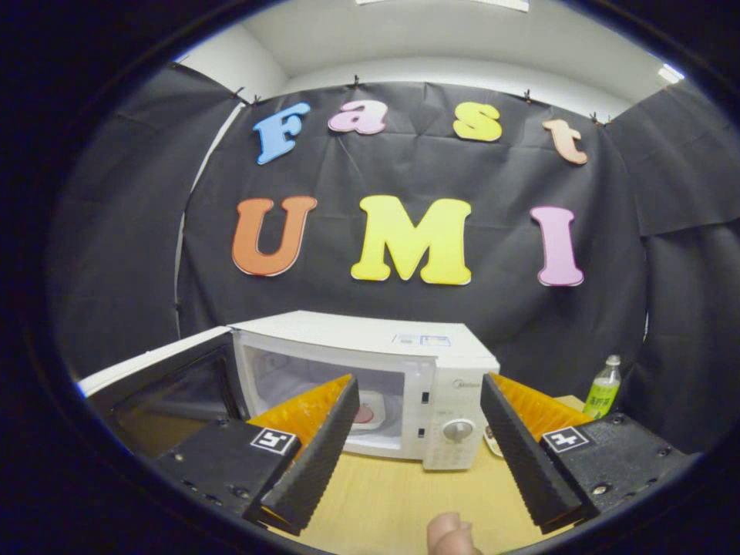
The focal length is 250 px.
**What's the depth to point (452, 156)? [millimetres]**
711 mm

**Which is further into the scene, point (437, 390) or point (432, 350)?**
point (432, 350)

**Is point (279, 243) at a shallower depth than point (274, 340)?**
no

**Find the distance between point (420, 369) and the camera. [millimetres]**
297 mm

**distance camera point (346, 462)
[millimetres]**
322 mm

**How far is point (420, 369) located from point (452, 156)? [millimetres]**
762 mm

